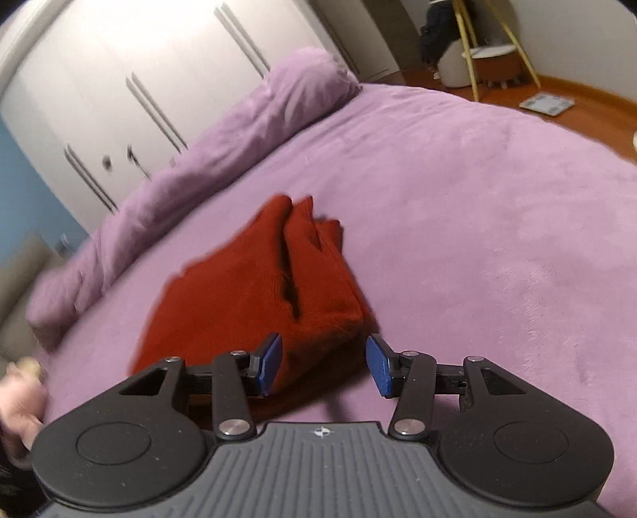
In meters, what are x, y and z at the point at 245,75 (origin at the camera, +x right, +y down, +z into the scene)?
(-0.530, -1.333, 1.672)

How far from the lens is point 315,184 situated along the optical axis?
0.43 metres

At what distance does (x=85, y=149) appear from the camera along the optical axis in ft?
5.39

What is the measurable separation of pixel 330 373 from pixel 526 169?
0.24 metres

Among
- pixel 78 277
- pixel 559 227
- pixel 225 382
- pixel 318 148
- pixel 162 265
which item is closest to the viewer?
pixel 225 382

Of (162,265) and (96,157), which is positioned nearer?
(162,265)

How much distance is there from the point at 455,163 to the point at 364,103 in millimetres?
452

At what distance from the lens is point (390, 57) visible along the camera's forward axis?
2.96 m

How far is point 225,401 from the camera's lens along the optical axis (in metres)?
0.07

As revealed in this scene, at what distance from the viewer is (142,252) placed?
84.1cm

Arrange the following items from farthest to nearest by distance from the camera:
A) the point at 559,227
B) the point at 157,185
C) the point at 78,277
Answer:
the point at 78,277 > the point at 157,185 > the point at 559,227

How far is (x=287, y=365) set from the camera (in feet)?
0.50

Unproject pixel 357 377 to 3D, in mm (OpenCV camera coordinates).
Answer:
(22, 68, 176)

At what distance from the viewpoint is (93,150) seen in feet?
5.47

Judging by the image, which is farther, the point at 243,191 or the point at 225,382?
the point at 243,191

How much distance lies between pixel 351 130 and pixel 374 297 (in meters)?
0.41

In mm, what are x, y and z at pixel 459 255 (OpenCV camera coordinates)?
(98, -10, 197)

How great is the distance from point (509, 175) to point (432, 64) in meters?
2.25

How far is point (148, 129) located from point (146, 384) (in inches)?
90.89

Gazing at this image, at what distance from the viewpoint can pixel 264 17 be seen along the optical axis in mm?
1435

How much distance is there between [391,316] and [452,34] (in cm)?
222.4

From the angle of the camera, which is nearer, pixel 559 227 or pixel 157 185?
pixel 559 227

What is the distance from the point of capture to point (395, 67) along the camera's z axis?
3.04 meters
